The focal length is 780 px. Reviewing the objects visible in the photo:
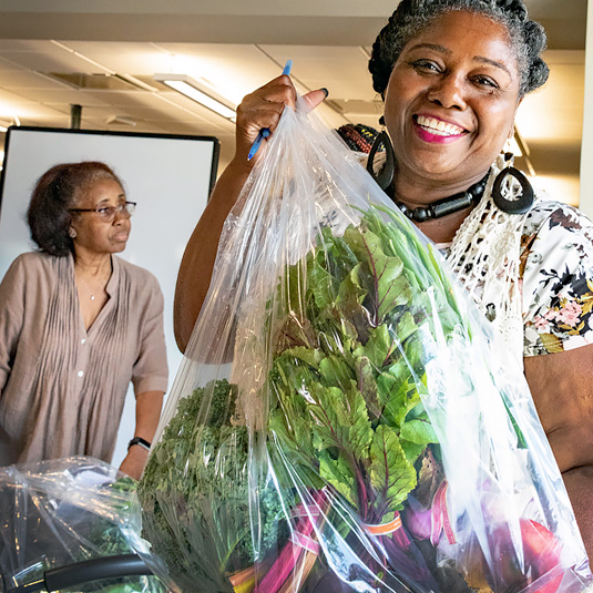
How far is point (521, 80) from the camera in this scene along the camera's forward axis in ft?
3.32

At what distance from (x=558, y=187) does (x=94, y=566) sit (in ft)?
30.6

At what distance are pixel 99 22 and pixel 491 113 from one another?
3.17 meters

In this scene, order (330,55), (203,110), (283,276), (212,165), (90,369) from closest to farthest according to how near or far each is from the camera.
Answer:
1. (283,276)
2. (90,369)
3. (212,165)
4. (330,55)
5. (203,110)

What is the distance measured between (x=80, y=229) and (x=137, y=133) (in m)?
0.63

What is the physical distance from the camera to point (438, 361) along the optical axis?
0.64m

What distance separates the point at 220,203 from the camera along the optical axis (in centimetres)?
98

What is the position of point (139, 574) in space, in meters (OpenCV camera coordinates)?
(-0.22, 0.39, 1.12)

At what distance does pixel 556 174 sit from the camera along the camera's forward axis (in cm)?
888

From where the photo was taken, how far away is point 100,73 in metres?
5.99

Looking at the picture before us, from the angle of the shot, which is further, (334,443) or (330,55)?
(330,55)

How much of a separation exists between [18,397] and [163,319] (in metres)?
0.59

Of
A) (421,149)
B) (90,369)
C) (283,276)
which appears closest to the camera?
(283,276)

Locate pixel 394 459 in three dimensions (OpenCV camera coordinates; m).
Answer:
(0.07, 0.12, 0.59)

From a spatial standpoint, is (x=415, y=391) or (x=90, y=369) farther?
(x=90, y=369)

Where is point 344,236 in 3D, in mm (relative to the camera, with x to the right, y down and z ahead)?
(43, -54, 709)

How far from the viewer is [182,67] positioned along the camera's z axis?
5.66 m

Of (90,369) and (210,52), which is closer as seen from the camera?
(90,369)

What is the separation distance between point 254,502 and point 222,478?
34mm

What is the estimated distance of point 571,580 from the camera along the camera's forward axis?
68cm

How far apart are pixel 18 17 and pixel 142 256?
1.50 metres

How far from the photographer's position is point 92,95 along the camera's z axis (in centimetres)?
672

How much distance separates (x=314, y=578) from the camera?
62 cm
